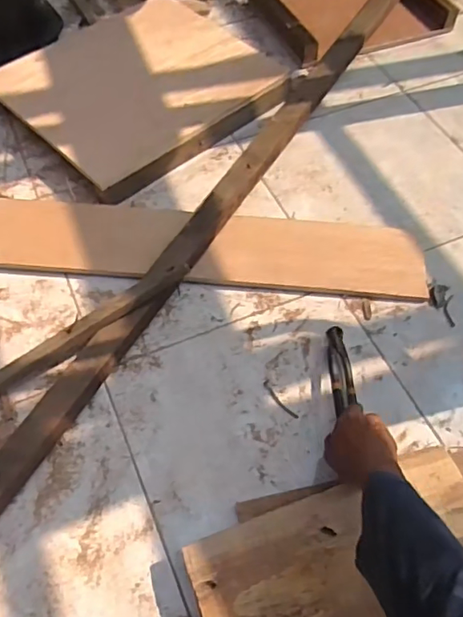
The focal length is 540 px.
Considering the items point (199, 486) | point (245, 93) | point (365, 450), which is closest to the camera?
point (365, 450)

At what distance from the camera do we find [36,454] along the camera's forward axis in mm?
707

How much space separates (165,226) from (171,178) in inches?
5.22

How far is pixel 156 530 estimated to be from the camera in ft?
2.236

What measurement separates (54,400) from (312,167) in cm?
65.9

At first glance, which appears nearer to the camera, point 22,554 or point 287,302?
point 22,554

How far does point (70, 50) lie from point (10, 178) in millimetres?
322

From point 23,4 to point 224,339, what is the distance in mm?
805

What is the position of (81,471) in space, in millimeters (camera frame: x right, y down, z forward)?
(-203, 222, 727)

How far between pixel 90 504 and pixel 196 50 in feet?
3.075

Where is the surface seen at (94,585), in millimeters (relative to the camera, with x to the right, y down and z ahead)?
(-166, 338, 646)

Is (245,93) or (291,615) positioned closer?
(291,615)

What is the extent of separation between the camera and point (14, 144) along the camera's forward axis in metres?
1.117

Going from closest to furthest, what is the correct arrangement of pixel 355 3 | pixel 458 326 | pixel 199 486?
pixel 199 486
pixel 458 326
pixel 355 3

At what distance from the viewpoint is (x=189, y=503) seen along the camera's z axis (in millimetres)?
697

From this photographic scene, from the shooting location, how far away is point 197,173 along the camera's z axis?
1.066 meters

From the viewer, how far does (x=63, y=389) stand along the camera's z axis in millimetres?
734

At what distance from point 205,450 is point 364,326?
319mm

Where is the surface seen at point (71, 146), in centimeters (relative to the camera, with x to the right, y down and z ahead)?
(-29.1, -29.3, 102.2)

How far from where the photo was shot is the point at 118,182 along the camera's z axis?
985mm

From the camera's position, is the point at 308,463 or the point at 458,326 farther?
the point at 458,326

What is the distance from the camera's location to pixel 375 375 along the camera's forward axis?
2.651 feet

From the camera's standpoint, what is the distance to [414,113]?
1175 millimetres
